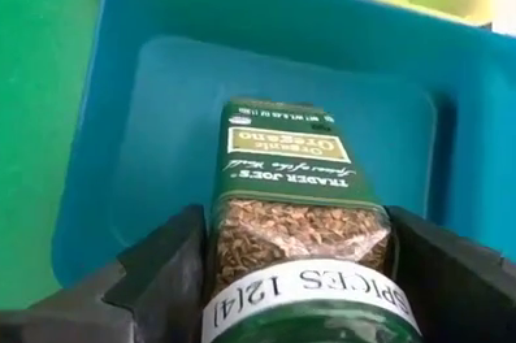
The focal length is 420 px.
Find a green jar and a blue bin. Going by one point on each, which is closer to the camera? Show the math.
Green jar: at (309, 322), depth: about 6.6 cm
Blue bin: at (220, 31), depth: about 20.2 cm
Comparison: 6.6 < 20.2
Answer: green jar
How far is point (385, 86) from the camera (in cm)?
23.4
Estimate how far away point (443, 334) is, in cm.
7.6
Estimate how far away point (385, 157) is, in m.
0.23
